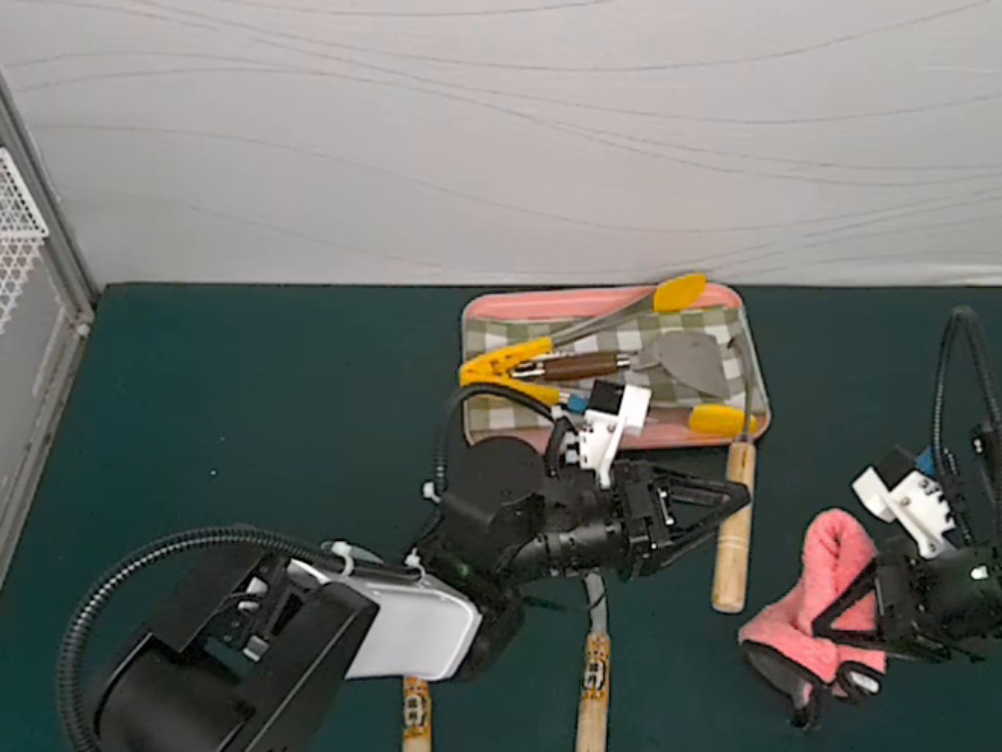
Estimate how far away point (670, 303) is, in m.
1.21
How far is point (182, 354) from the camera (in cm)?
118.4
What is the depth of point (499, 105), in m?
1.10
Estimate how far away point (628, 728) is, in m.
0.91
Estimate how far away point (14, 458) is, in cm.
114.1
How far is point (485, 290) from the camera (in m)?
1.20
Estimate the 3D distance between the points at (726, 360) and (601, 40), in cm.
34.8
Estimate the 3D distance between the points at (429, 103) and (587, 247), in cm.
24.2
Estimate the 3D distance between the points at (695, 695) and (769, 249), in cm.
52.8
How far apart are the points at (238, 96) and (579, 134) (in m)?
0.34
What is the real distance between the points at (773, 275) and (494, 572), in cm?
63.5
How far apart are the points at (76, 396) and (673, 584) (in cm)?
69.0
